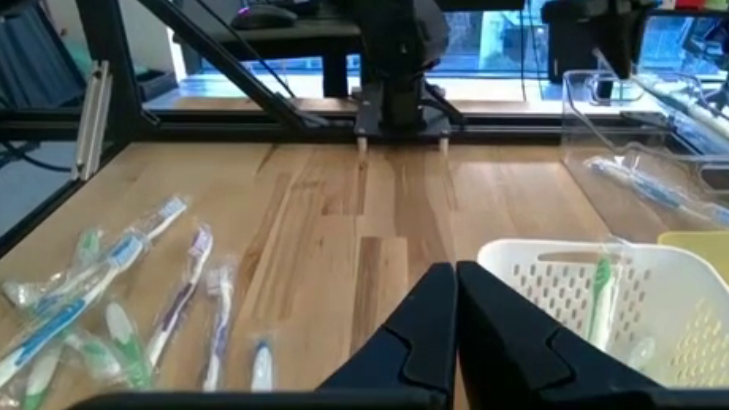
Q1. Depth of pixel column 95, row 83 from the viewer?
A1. About 64.6 centimeters.

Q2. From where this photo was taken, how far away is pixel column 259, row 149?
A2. About 67.4 centimeters.

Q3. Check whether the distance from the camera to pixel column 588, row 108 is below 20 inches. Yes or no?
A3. No.

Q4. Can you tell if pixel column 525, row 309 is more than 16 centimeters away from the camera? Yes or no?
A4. No.

